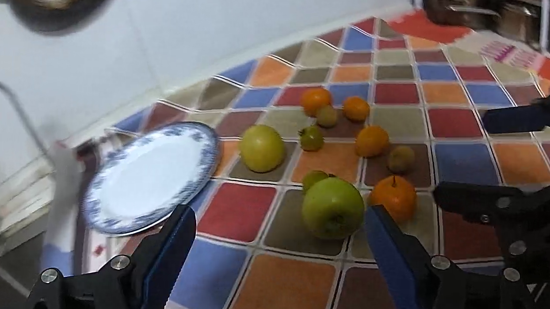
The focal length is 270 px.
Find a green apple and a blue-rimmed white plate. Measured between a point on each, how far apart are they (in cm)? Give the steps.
Green apple: at (332, 206), depth ≈ 19.1 cm
Blue-rimmed white plate: at (163, 168), depth ≈ 34.8 cm
Difference across the image ≈ 19.8 cm
Depth difference = 34.8 − 19.1 = 15.7 cm
Total distance = √(difference across the image² + depth difference²) = √(19.8² + 15.7²) = 25.3 cm
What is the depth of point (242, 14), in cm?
47.9
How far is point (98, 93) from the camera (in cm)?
40.4
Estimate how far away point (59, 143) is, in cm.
34.9
